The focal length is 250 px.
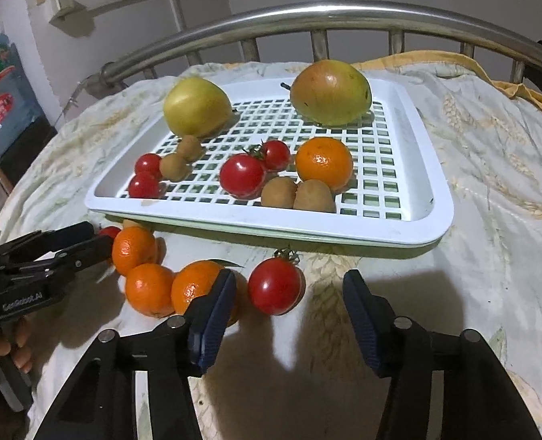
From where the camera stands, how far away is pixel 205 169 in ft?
0.74

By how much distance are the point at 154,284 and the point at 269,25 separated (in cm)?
44.8

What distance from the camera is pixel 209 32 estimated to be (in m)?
0.38

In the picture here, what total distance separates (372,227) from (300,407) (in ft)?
0.33

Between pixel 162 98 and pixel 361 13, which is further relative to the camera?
pixel 162 98

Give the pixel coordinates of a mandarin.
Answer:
[196,291]

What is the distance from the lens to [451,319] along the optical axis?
0.10 meters

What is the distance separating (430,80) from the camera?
0.26 meters

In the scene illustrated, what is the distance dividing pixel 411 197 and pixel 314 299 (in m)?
0.10

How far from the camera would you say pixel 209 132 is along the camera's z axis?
0.837 feet

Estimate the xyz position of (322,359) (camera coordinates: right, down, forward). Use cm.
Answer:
(2.6, 7.3, 11.2)

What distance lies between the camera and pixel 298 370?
111 mm

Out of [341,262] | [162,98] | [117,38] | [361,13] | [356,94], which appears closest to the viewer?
[341,262]

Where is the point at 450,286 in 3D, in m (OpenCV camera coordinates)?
(0.107, 0.041, 0.116)

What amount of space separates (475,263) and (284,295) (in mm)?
127

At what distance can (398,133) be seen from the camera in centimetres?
20.7

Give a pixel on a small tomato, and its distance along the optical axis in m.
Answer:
[276,291], 0.124 m

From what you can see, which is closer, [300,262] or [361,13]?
[300,262]

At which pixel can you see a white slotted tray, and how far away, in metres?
(420, 184), 0.147 metres

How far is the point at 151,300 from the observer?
0.13m
